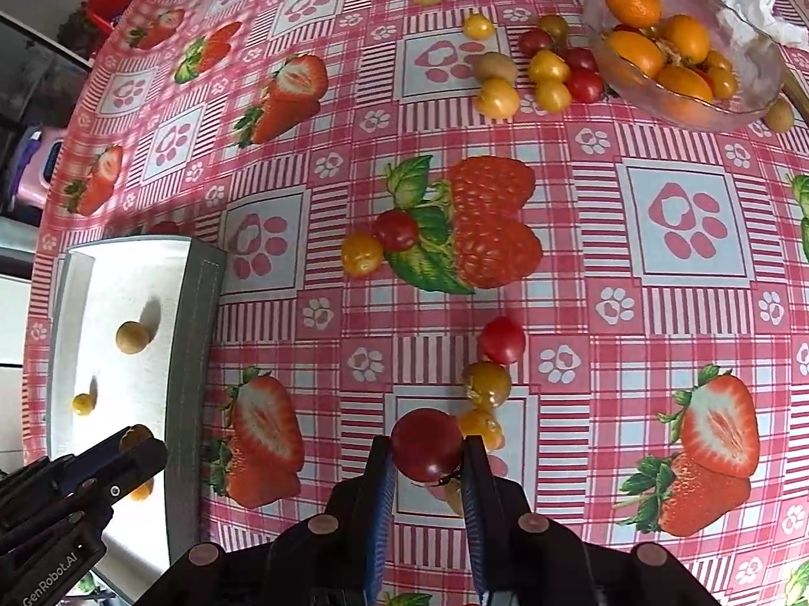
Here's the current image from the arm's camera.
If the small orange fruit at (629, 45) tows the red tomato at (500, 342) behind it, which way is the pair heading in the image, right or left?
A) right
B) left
A
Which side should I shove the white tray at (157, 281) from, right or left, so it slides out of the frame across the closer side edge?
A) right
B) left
A
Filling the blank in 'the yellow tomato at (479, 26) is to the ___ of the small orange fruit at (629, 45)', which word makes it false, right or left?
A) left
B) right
B
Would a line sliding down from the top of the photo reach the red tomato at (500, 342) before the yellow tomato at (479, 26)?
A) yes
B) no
B
